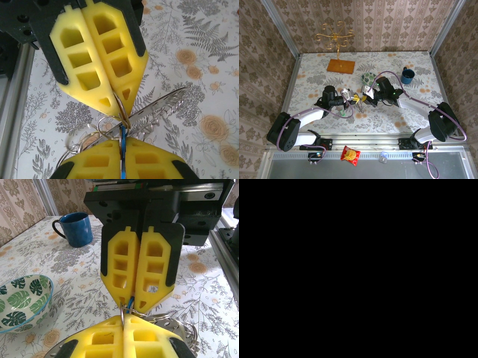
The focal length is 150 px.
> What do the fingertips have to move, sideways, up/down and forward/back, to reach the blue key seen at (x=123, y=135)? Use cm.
Right: 0.1 centimetres, up: 0.9 centimetres and back: 0.2 centimetres.
